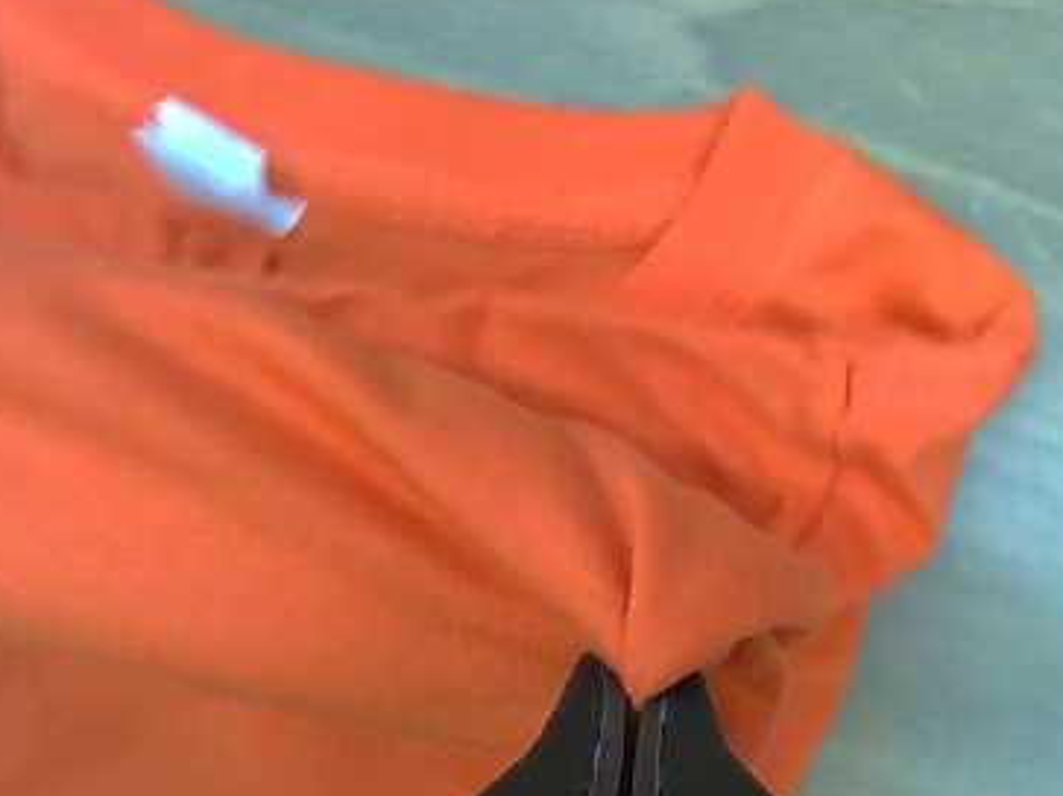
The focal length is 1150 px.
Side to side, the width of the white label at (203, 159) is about 1.5 centimeters.
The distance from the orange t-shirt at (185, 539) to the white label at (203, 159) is 9.5 centimeters.
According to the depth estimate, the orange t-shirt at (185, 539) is 16.3 centimeters from the camera.
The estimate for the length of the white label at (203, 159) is 3.5 centimeters.
